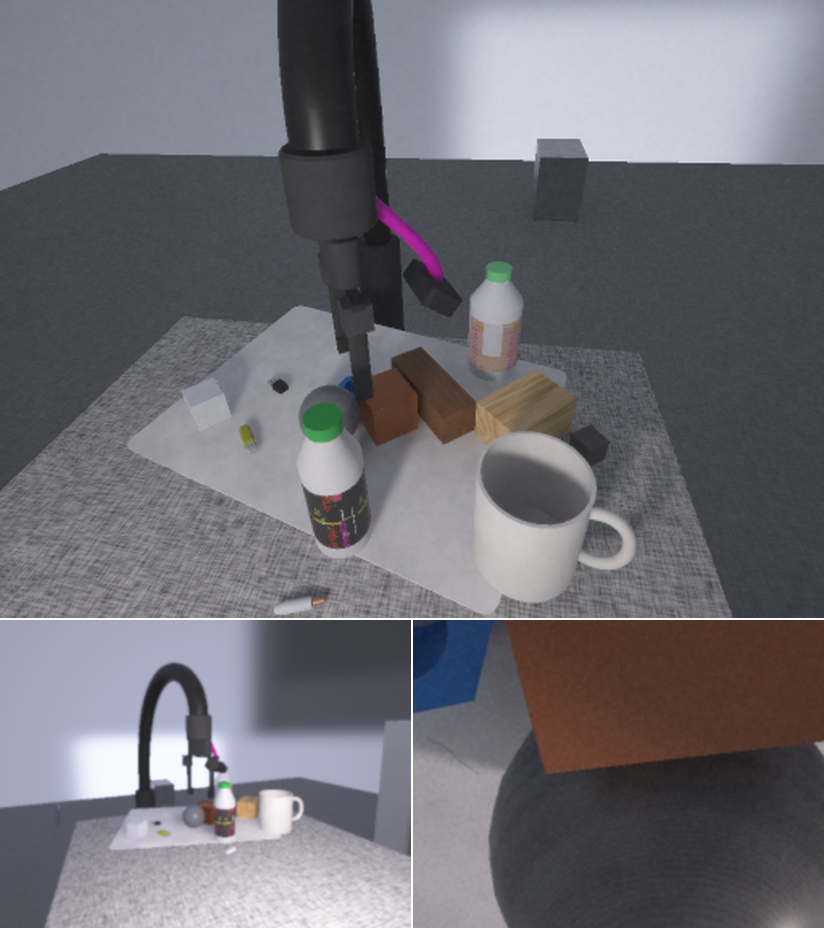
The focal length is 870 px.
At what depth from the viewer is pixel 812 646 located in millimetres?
114

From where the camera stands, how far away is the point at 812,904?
0.466ft

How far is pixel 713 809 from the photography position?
0.439ft

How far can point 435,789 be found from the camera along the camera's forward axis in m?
0.202

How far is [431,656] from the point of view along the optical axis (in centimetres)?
16.1

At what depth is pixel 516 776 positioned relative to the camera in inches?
5.92

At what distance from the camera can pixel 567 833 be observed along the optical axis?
138 mm

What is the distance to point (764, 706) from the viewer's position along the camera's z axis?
0.397 ft
